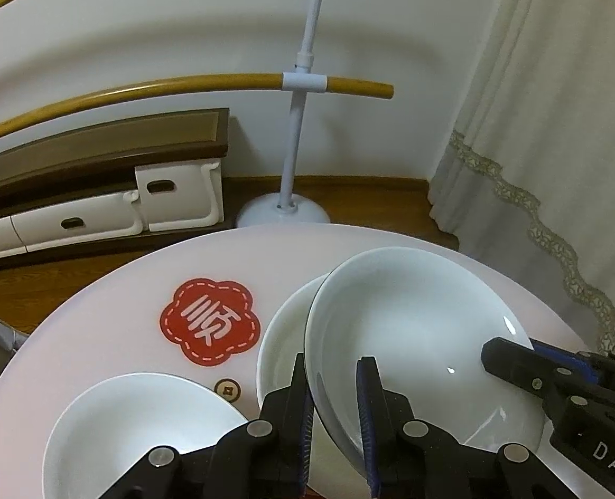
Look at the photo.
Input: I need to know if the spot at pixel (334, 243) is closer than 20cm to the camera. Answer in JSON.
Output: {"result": false}
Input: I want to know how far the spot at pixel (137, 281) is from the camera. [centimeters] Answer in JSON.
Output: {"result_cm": 24.5}
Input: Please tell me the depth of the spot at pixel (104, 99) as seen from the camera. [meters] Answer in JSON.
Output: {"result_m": 0.741}
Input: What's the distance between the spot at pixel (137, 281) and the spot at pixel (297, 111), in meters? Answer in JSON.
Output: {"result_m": 0.884}
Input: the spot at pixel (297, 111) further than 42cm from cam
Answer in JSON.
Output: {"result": true}
